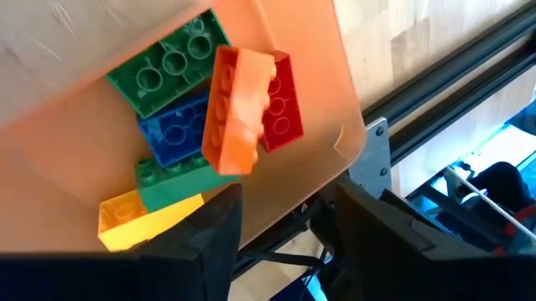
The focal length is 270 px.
Prompt: In the left-right direction, how far is the orange bin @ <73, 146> from the fingers? (in millimetres)
Response: 127 to the left

Prompt: What's the straight-line gap from fingertip to the blue block @ <172, 130>? (in millimetres)
Response: 89

Prompt: Compute the up-down displacement of the orange bin from the gripper's pointing axis in the gripper frame. (in millimetres)
Response: 1 up

Prompt: For the orange block @ <244, 67>, what's the left/right correction for the gripper? (in millimetres)
Response: 21 to the left

